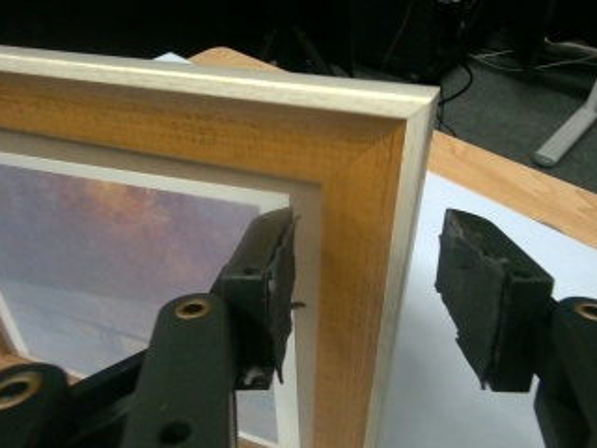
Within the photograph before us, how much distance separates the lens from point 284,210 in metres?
0.107

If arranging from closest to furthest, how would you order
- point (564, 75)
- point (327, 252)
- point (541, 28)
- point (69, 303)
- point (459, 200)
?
point (327, 252) < point (69, 303) < point (459, 200) < point (541, 28) < point (564, 75)

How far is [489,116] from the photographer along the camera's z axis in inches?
56.95

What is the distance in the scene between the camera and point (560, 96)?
4.843 ft

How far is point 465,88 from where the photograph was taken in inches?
62.66

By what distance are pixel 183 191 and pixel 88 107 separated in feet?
0.127

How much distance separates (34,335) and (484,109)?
1.595 metres

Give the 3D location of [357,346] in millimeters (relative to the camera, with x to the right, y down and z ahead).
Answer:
(17, 36, 118)

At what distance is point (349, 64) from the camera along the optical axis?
151.7cm

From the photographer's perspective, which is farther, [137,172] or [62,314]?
[62,314]

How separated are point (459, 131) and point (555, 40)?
69.7cm

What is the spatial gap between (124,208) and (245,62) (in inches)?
19.16

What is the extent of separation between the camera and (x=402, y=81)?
1.579 meters

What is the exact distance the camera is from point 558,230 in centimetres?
31.9

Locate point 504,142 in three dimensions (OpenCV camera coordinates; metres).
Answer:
(0.708, -0.279, 1.340)

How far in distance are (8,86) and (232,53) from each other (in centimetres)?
51.9

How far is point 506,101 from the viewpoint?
4.919 feet

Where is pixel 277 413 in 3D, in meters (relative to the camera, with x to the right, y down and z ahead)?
(-0.008, 0.072, 0.156)

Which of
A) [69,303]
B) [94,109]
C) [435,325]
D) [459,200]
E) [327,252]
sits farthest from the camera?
[459,200]

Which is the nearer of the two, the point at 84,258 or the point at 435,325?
the point at 84,258

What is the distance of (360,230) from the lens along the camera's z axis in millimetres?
111

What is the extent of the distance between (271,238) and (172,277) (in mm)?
87

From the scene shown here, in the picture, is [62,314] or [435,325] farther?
[435,325]
